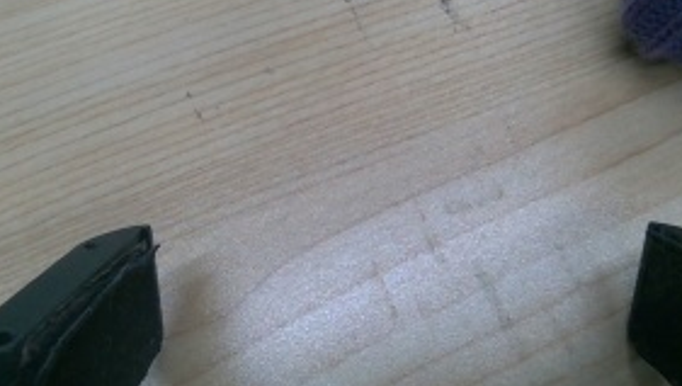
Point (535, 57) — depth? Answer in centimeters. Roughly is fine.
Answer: roughly 12 cm
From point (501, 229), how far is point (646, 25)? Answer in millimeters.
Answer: roughly 49 mm
